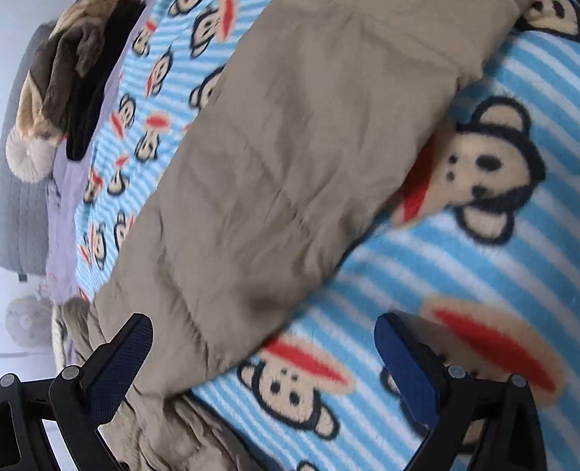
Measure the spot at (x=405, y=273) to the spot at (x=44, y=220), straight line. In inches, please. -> roughly 69.8 in
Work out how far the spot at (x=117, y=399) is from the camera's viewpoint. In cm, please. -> I'd say 6.1 cm.
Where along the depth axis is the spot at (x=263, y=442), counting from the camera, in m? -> Roughly 0.148 m.
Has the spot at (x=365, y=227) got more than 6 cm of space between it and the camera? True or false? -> True
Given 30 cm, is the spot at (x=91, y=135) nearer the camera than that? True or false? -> False
